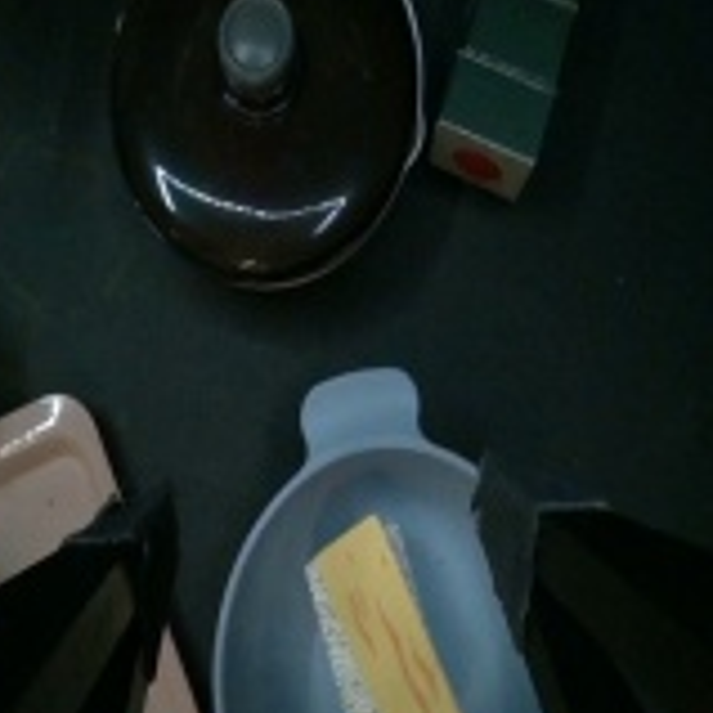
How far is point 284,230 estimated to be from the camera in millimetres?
257

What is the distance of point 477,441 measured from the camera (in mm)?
310

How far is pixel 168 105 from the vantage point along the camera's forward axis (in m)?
0.26

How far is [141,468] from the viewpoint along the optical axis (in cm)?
30.7

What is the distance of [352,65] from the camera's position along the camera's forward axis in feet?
0.85

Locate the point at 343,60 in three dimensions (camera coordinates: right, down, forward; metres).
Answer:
(-0.005, -0.079, 0.259)

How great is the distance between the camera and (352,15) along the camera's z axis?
260 mm

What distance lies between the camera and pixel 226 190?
256 mm

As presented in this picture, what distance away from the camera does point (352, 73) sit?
259 mm

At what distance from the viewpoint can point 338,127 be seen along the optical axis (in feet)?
0.84
